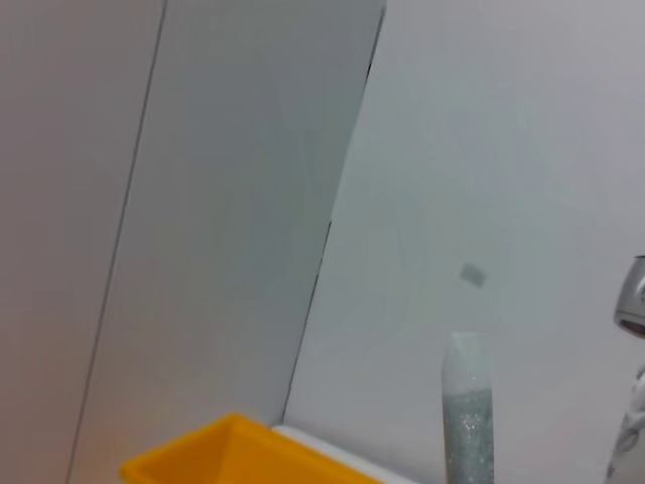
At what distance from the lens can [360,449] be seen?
0.82 meters

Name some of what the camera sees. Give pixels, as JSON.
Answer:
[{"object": "glue", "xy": [467, 424]}]

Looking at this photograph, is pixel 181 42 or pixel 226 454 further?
pixel 226 454

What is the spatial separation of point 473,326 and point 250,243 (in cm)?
30.8

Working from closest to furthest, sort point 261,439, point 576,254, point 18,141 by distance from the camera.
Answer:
point 18,141 < point 261,439 < point 576,254

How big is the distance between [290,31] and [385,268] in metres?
0.33

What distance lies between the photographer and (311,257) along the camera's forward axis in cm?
78.9

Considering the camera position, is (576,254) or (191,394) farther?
(576,254)

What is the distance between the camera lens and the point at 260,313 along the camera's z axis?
697 mm

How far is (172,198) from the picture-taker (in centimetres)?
49.7

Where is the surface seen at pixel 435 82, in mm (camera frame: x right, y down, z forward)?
(147, -199, 755)

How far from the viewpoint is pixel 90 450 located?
48.7 cm

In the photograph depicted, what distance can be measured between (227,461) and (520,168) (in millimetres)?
463

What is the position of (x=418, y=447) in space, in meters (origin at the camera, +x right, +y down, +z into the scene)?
(0.132, 0.260, 0.793)

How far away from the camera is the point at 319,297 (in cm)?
83.0

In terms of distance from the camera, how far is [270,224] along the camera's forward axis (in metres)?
0.66

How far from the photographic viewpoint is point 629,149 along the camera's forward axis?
0.69m

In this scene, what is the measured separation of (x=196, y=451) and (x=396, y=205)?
1.361 feet
